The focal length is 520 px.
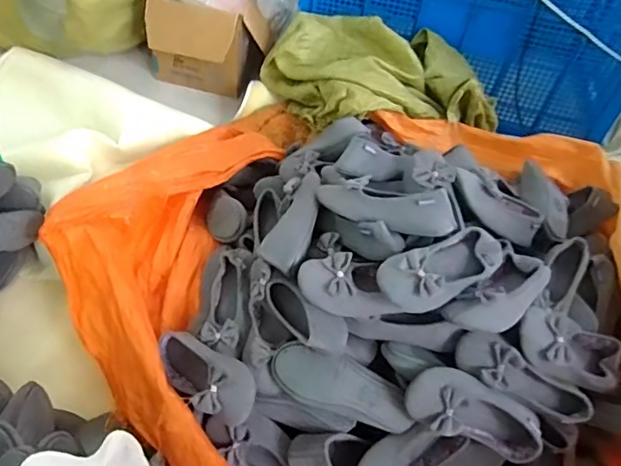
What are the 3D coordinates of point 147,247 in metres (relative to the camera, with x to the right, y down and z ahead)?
(-0.368, 0.033, 1.151)

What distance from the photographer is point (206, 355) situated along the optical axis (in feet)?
2.820

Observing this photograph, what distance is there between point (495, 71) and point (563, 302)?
0.859 metres

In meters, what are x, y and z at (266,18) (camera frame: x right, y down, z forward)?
(-0.137, -0.652, 1.568)

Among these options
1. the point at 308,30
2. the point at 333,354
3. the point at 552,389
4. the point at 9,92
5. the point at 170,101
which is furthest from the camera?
the point at 170,101

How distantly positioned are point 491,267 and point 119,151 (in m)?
0.977

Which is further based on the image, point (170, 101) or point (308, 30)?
point (170, 101)

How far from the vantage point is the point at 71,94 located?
139.1cm

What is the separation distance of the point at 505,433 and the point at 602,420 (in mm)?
203

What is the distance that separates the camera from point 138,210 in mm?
1145

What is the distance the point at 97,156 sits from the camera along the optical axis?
132.4cm

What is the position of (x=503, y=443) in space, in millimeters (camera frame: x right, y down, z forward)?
(308, 339, 875)

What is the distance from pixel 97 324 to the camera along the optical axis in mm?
936

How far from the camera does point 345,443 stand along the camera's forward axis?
0.863 metres

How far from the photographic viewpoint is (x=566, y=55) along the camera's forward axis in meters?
1.547

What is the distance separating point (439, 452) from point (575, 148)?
0.787 metres

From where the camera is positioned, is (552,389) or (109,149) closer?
(552,389)

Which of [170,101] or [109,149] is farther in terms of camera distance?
[170,101]

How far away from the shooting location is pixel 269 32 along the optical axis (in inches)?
62.37

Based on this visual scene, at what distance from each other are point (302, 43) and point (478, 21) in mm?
502

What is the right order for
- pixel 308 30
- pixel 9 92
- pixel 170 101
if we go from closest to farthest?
pixel 9 92, pixel 308 30, pixel 170 101

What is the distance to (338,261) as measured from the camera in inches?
33.37

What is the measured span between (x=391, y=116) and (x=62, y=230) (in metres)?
0.800
